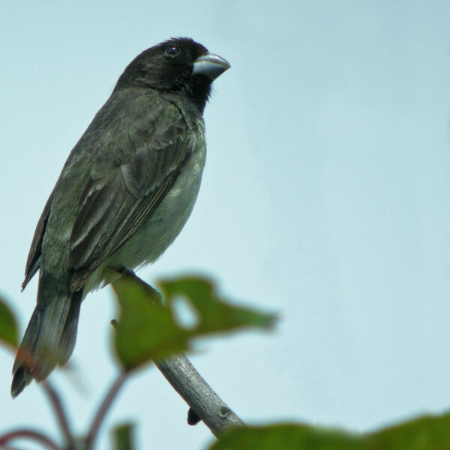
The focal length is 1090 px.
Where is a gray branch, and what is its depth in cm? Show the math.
Position in the image: (190, 381)
Edge pixels: (121, 268), (222, 432)
Span in the image = √((222 - 121)² + (432 - 268)²) = 193 px
Physical span ≈ 5.0 cm
Depth = focal length · physical span / span in the image = 1090 · 5.0 / 193 = 28.2 cm
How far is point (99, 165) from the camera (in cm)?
41.7
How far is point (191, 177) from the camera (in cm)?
42.3
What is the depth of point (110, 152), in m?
0.42
